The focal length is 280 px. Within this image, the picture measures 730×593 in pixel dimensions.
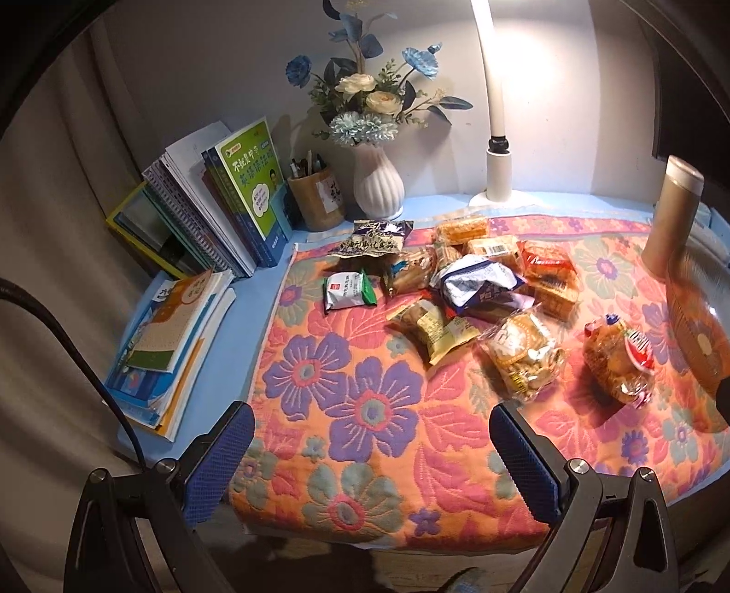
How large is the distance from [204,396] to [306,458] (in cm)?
20.2

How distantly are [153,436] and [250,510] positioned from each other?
0.740 feet

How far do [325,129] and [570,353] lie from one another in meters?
0.556

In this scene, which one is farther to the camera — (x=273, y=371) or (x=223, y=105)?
(x=223, y=105)

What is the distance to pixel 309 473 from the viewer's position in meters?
0.231

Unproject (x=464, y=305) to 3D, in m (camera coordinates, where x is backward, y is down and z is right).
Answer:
(-0.274, 0.008, 0.099)

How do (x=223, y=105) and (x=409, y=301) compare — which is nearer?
(x=409, y=301)

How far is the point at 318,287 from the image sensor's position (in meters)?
0.424

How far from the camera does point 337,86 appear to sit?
355 mm

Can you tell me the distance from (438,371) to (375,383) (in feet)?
0.223

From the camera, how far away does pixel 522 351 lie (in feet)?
0.757

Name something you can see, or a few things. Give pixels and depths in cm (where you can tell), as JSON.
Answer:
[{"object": "red-topped bag", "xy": [620, 360]}, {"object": "green-and-white packet", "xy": [348, 290], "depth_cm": 37.1}, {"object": "pen cup", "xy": [316, 198], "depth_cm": 52.1}, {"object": "flowered cloth", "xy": [366, 403], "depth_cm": 27.3}, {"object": "lamp post", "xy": [498, 168], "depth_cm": 42.6}, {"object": "amber glass bowl", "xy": [698, 330]}]

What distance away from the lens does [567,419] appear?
200 millimetres

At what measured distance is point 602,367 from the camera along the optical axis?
0.186m

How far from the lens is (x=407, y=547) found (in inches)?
6.70

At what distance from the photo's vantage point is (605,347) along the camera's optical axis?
0.604 ft

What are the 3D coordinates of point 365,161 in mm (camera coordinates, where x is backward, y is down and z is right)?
(-460, -238, 0)

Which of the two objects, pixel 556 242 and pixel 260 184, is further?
pixel 260 184
